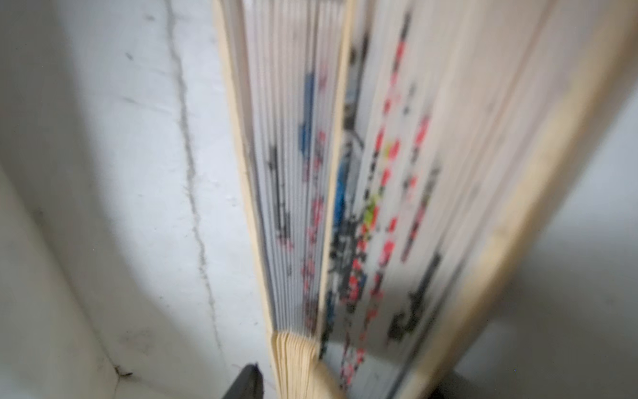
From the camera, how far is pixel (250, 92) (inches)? 2.5 in
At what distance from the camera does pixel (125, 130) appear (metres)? 0.086 m
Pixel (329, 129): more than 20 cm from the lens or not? no
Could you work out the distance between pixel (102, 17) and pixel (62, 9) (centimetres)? 0.9 cm
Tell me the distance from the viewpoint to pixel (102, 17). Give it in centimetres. 7.0 cm
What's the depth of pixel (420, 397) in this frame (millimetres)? 76 mm
